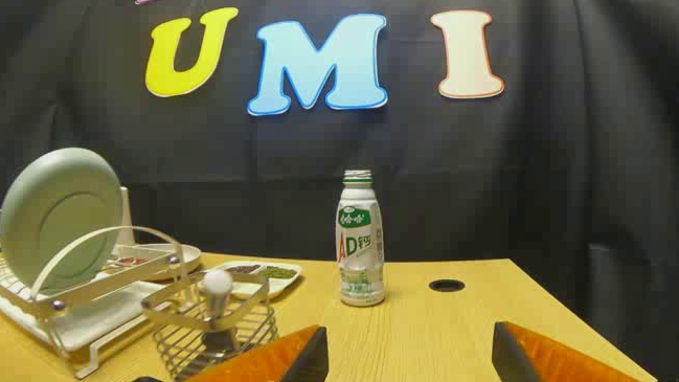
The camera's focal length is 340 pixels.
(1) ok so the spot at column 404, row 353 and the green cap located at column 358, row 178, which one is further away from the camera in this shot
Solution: the green cap located at column 358, row 178
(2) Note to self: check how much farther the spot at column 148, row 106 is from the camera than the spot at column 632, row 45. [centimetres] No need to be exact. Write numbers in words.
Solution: thirty-four centimetres
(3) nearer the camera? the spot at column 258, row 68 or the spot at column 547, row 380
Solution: the spot at column 547, row 380
